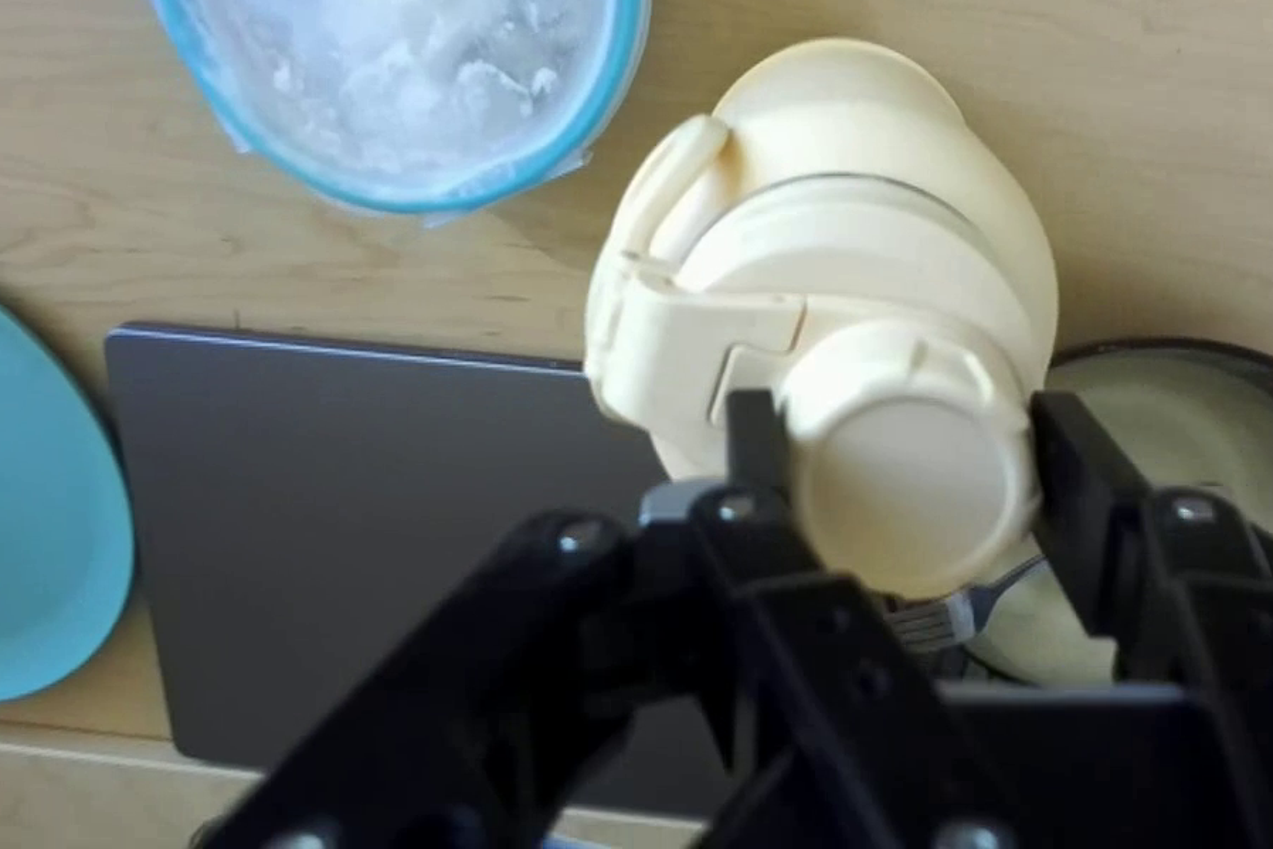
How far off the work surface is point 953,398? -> approximately 28.1 centimetres
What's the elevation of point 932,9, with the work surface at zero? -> approximately 0.0 centimetres
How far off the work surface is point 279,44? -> approximately 7.3 centimetres
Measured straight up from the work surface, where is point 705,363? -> approximately 26.4 centimetres
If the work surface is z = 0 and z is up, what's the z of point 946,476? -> approximately 28.0 centimetres
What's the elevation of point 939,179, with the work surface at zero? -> approximately 23.3 centimetres
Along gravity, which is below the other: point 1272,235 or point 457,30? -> point 1272,235
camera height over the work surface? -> approximately 42.6 centimetres
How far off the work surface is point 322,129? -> approximately 7.4 centimetres
